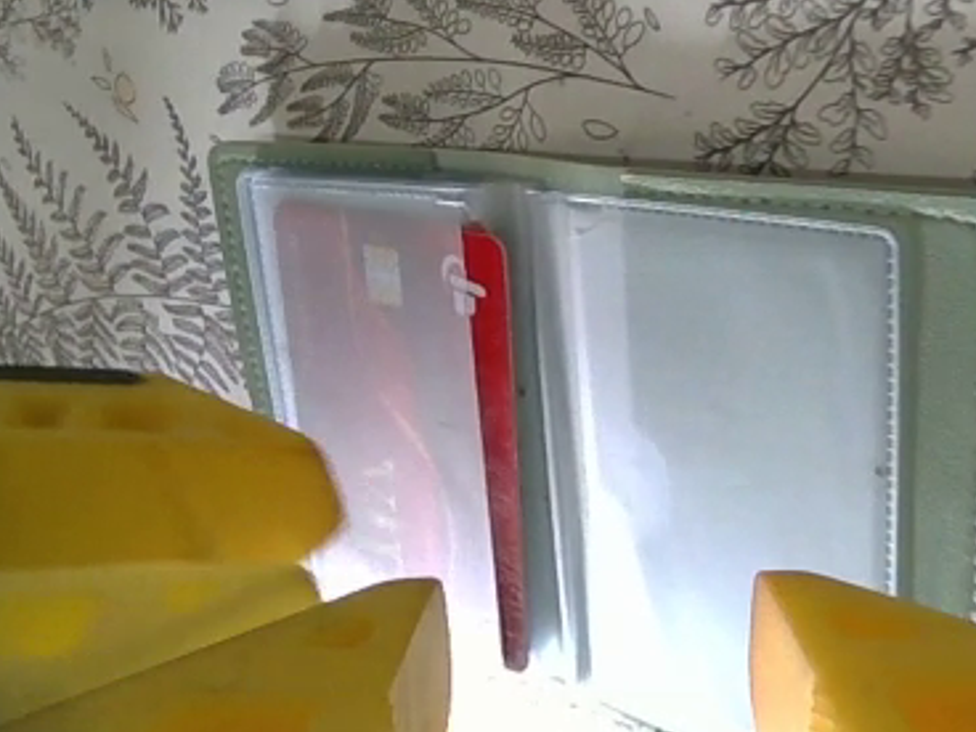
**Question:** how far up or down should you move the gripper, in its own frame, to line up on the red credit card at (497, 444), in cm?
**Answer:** Shift 3.8 centimeters down.

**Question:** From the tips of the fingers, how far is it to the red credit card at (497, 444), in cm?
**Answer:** It's 8.8 centimeters.

